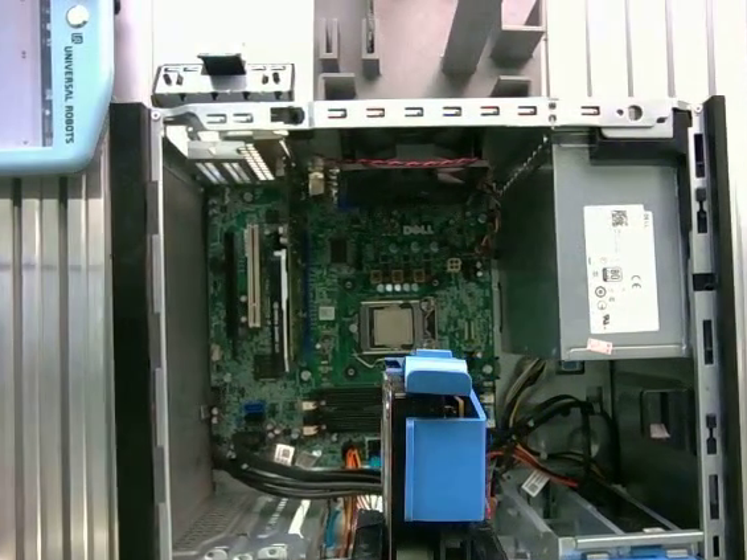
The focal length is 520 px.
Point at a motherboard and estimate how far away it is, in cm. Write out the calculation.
Location: (329, 285)
Endpoints: (210, 324), (492, 317)
Apparent span = √((492 − 210)² + (324 − 317)²) = 282 px
True span ≈ 24.1 cm
Depth = focal length × true span ÷ apparent span = 520 × 24.1 ÷ 282 = 44.4 cm
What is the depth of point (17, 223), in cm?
45.8
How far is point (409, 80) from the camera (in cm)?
46.6
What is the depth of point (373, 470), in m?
0.39
